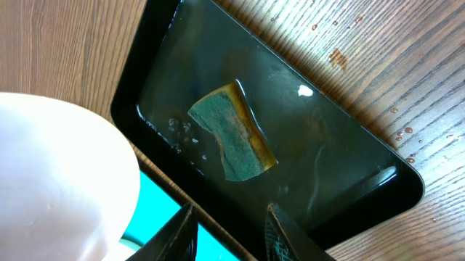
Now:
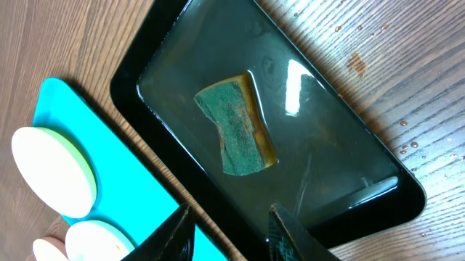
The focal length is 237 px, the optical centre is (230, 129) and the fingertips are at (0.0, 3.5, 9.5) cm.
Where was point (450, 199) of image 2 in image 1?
[455, 181]
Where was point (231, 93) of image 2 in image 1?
[221, 103]
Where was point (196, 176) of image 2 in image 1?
[202, 186]
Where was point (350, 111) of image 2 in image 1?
[336, 107]
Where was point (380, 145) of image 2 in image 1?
[371, 137]
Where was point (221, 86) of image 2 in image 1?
[210, 98]
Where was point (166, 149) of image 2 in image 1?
[170, 163]
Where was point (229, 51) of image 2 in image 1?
[215, 63]
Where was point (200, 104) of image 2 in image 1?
[194, 117]
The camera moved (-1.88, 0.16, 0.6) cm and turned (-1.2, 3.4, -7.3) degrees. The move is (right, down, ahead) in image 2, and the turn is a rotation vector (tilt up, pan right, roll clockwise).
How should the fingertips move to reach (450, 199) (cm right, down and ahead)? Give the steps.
Match in image 1: (455, 181)
Lens distortion: small
Corrected for the turn = (455, 181) rotated by (1.2, -3.4, 7.3) degrees = (421, 199)
Parallax in x = 421 - 450 = -29 px
Pixels from centre = 421 - 230 = 191 px
Depth = (focal length · move right - pixels from centre · move ahead) / parallax = (237 · (-1.88) - 191 · 0.6) / (-29) = (-445.56 - 114.6) / (-29) = -560.16 / (-29) = 19.3 cm
Right of the camera ≈ 18.2 cm
Down from the camera ≈ 5.8 cm
From the fingertips = (right, down, depth) - fingertips = (18.2, 5.8, 19.3) - (0.0, 3.5, 9.5) = (18.2, 2.3, 9.8) cm
Between the fingers? no
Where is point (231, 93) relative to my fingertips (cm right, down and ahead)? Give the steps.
Match in image 1: (221, 103)
Lens distortion: small
Corrected for the turn = (221, 103) rotated by (1.2, -3.4, 7.3) degrees = (211, 96)
Parallax in x = 211 - 231 = -20 px
Pixels from centre = 211 - 230 = -19 px
Depth = (focal length · move right - pixels from centre · move ahead) / parallax = (237 · (-1.88) - (-19) · 0.6) / (-20) = (-445.56 - (-11.4)) / (-20) = -434.16 / (-20) = 21.7 cm
Right of the camera = (x - centre x) · depth / focal length = (231 - 230) · 21.7 / 237 = 0.1 cm
Down from the camera = (y - centre y) · depth / focal length = (93 - 129) · 21.7 / 237 = -3.3 cm
From the fingertips = (right, down, depth) - fingertips = (0.1, -3.3, 21.7) - (0.0, 3.5, 9.5) = (0.1, -6.8, 12.2) cm
Between the fingers? no
